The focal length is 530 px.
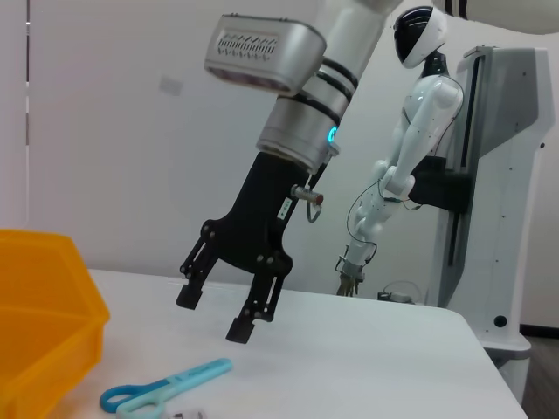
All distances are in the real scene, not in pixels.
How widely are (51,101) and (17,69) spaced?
0.187 feet

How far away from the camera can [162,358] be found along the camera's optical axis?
47.9 cm

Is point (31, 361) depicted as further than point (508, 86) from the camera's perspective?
No

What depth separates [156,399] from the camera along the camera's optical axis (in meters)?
0.399

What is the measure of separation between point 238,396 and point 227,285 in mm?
286

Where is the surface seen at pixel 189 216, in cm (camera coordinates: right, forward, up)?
(-11.7, 74.7, -0.7)

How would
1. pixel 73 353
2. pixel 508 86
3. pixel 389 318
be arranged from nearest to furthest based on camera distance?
1. pixel 73 353
2. pixel 389 318
3. pixel 508 86

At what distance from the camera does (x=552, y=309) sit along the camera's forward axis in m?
2.762

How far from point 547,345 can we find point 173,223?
8.472ft

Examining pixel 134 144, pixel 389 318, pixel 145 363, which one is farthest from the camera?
pixel 134 144

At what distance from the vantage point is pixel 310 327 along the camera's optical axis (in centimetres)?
57.4

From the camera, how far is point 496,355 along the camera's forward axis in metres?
1.906

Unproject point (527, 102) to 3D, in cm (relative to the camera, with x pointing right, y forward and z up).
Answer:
(83.4, 176.8, 36.1)

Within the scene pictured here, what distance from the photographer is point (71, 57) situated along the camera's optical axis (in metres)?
0.719

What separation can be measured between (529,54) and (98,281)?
63.33 inches

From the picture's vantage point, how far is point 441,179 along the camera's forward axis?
183.6 cm

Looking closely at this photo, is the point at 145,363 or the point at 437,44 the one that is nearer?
the point at 145,363

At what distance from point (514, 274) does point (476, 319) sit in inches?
8.21

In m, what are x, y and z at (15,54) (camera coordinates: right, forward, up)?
(-0.338, 0.703, 0.207)

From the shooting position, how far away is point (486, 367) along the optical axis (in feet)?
1.685

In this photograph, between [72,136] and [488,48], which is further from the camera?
[488,48]

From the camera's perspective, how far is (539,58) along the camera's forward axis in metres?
1.741

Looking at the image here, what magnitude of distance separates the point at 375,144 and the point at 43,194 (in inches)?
69.26
